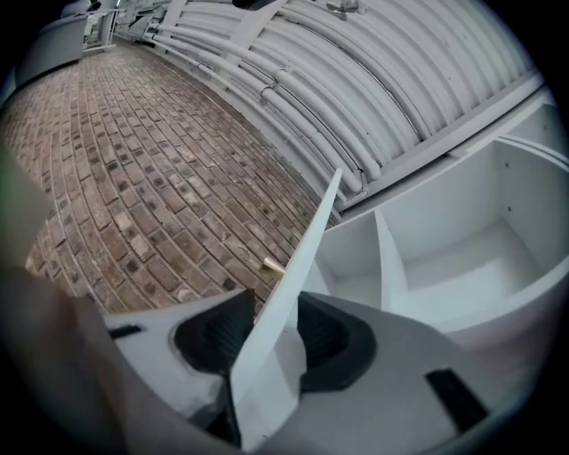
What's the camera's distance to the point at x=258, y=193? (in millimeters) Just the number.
657
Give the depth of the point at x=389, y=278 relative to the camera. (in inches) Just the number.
6.8
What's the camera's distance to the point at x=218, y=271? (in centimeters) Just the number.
41.2
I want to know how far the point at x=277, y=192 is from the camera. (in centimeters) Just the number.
75.2
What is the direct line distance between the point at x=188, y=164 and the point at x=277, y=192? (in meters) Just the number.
0.473
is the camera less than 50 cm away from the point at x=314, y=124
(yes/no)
No.
